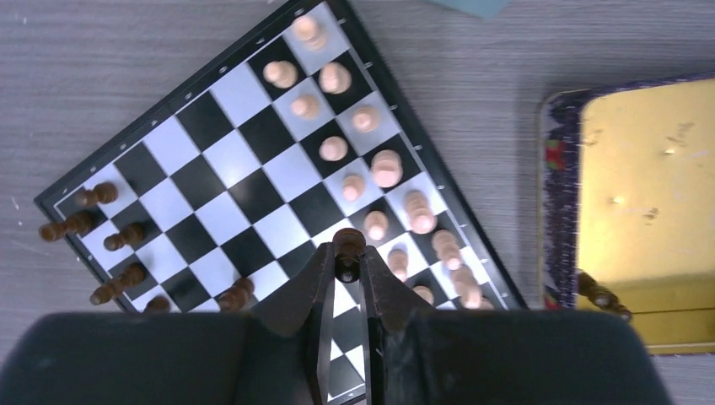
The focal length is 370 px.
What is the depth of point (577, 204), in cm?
21.1
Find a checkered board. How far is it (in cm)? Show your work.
Location: (227, 183)
Endpoints: (169, 296), (429, 140)
Span in pixels = √((429 - 169)² + (296 - 140)²) = 303 px
Real span ≈ 23.5 cm
Depth = focal length × real span / span in pixels = 370 × 23.5 / 303 = 28.7 cm
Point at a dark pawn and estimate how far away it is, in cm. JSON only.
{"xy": [130, 235], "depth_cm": 27.0}
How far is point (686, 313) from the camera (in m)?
0.271
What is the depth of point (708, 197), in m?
0.252
